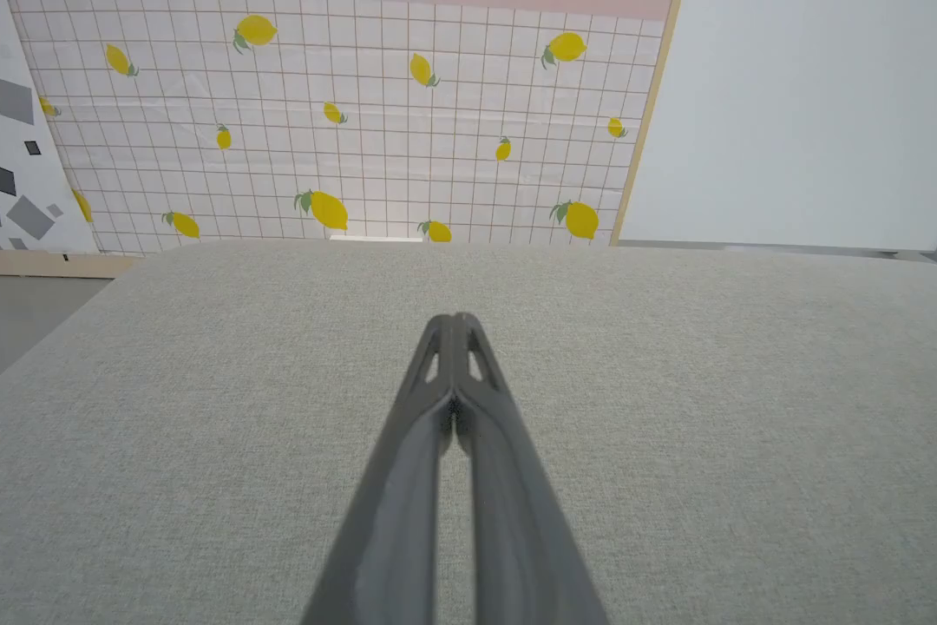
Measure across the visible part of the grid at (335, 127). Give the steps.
True span ≈ 122.3 cm
Opposite edges: (51, 127), (638, 127)
Apparent span = 638 - 51 = 587 px
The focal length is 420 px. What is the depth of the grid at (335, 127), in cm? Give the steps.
Depth = focal length * true span / apparent span = 420 * 122.3 / 587 = 87.5 cm
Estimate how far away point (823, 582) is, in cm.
18.2
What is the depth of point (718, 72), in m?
0.984
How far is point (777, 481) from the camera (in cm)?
22.1
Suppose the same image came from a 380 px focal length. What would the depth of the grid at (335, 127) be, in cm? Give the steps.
Depth = focal length * true span / apparent span = 380 * 122.3 / 587 = 79.2 cm
